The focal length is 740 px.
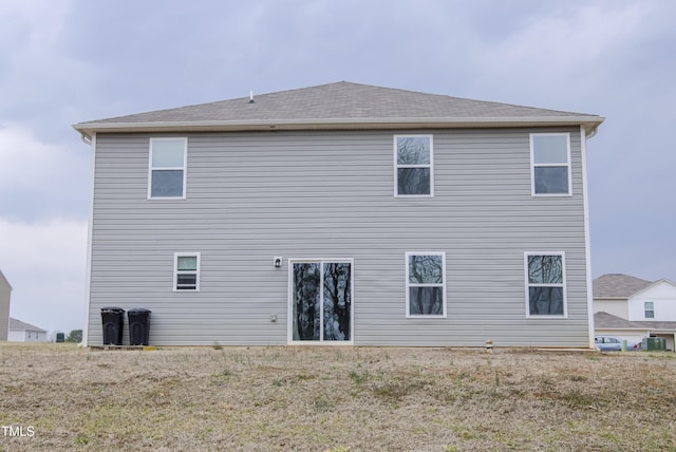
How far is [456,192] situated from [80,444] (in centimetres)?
1024

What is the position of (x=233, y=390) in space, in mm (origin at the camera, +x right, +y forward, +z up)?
(-1227, 8688, -1937)

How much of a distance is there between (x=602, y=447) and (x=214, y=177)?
1072 cm

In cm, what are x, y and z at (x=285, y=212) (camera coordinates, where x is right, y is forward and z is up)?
(-110, 1552, 28)

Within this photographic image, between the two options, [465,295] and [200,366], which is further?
[465,295]

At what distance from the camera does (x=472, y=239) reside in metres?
15.3

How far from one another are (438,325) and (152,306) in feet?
19.5

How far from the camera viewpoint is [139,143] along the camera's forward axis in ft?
52.2

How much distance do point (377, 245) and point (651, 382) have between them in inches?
278

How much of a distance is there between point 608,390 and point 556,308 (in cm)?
645

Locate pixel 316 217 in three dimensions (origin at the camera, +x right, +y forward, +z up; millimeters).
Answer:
(-455, 15477, 189)

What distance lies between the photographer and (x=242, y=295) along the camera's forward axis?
15320mm

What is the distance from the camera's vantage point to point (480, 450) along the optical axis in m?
6.61

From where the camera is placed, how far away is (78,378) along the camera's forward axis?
9336 mm

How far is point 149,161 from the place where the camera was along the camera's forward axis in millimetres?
15836

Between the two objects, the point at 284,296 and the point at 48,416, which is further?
the point at 284,296

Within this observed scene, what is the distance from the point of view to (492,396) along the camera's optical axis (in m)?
8.38

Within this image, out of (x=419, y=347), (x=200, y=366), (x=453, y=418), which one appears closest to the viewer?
(x=453, y=418)

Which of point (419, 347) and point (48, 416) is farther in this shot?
point (419, 347)

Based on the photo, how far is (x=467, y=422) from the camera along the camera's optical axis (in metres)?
7.43

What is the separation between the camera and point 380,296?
1520cm

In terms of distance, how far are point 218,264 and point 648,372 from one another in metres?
8.71

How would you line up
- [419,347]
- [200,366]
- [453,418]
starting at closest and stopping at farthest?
[453,418] → [200,366] → [419,347]
